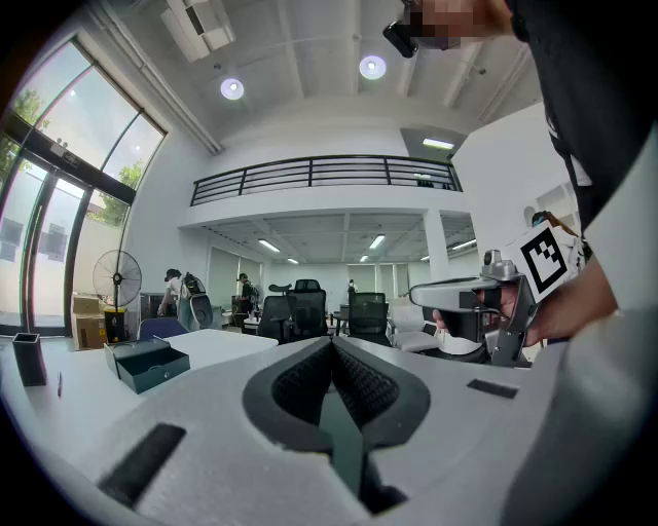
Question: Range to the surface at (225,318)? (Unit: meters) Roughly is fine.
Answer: 4.2 meters.

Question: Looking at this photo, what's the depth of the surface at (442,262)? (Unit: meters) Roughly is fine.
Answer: 2.3 meters.

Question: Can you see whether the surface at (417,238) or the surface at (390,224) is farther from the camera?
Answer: The surface at (417,238).

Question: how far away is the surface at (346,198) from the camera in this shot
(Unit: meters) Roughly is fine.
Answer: 2.6 meters.

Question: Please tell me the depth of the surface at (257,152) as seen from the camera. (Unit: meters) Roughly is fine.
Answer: 3.2 meters.

